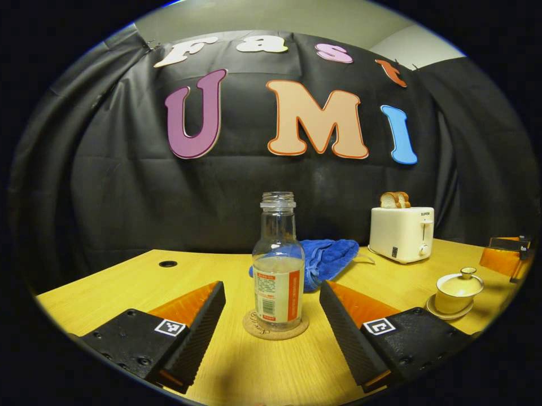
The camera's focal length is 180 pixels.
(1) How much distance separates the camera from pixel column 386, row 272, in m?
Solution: 0.313 m
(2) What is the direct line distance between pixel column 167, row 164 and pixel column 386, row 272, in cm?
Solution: 68.0 cm
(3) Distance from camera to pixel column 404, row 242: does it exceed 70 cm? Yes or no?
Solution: no
